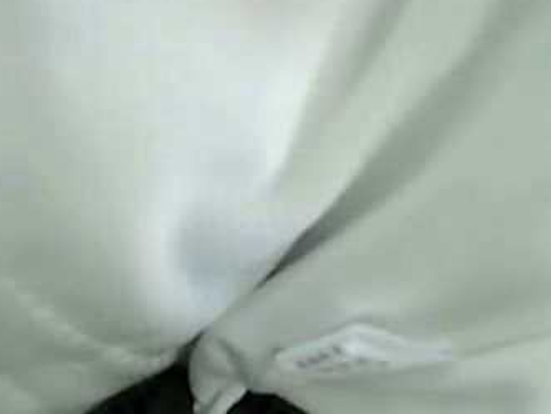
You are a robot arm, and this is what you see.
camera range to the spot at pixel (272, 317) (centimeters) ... 15.3
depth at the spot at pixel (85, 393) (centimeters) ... 15.1
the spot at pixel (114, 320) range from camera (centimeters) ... 14.2
